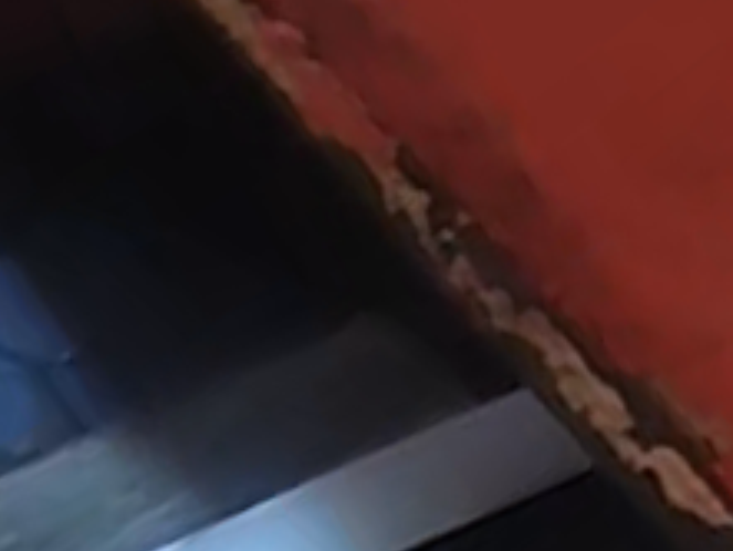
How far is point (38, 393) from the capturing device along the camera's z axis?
480mm

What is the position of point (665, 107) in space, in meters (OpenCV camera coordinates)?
(0.054, -0.031, 0.362)

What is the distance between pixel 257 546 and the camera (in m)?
0.415

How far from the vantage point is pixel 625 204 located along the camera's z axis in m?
0.374

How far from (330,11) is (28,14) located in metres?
0.192

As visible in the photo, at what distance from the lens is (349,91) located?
0.411 m

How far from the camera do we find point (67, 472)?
0.467 metres

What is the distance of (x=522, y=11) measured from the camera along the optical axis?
38.1 centimetres

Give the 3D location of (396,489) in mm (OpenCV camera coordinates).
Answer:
(6, 48, 433)

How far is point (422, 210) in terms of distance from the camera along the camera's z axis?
0.400m

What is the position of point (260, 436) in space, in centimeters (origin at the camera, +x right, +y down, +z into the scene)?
(-2.7, 4.1, 48.9)

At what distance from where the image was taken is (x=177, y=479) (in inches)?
18.66

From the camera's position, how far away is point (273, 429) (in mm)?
492
